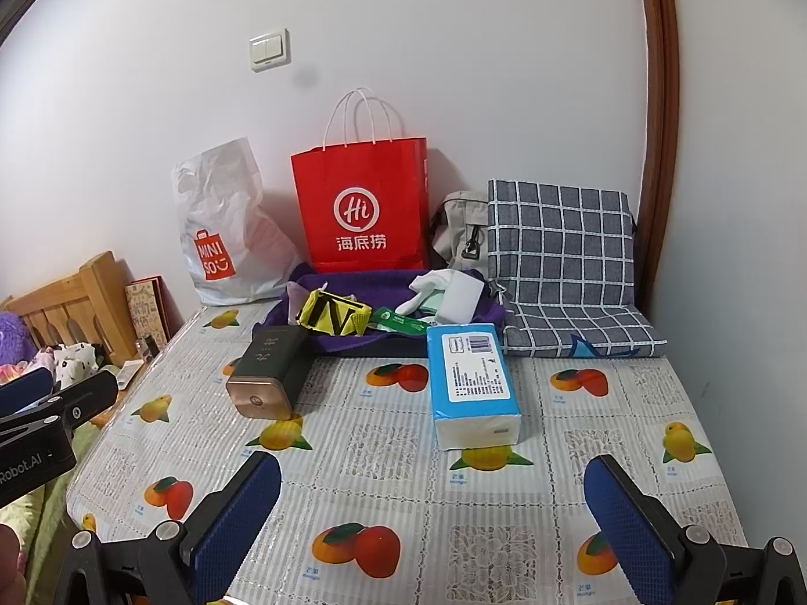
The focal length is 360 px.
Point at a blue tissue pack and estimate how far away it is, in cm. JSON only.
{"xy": [475, 409], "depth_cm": 35.3}
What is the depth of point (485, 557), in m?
0.28
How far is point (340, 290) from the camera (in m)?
0.65
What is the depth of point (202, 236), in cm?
53.4
